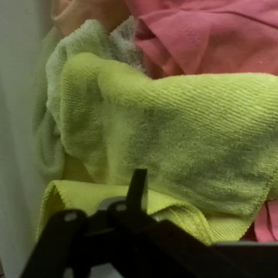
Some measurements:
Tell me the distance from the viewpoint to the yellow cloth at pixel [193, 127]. 14.6 centimeters.
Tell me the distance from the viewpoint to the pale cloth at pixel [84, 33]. 17.8 centimeters.
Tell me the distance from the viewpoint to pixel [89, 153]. 21.1 centimeters.
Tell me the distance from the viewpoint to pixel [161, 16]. 15.2 centimeters.
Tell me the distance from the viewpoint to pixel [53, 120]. 22.0 centimeters.
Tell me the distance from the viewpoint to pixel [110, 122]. 17.7 centimeters.
